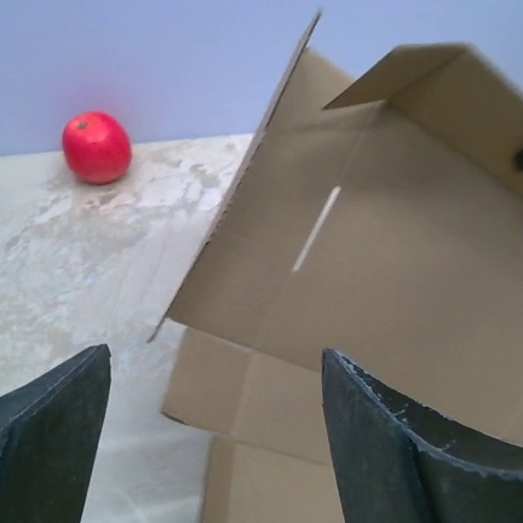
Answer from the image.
The gap between the jaw tips and the smooth red ball seen at (96, 143) is about 43.3 cm.
